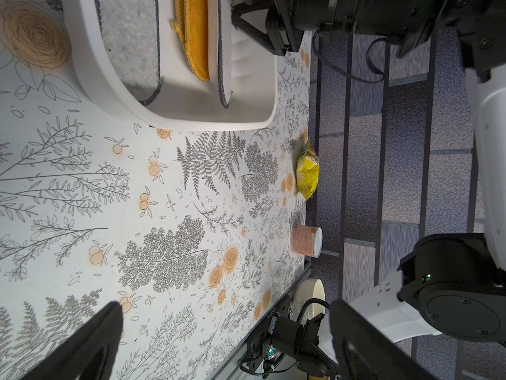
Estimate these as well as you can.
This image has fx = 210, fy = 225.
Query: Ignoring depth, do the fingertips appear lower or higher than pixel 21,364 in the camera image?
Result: Higher.
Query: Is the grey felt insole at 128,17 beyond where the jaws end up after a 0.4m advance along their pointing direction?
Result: No.
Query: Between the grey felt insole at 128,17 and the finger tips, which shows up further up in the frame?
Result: The grey felt insole at 128,17.
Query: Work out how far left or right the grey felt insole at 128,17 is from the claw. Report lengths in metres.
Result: Left by 0.085m.
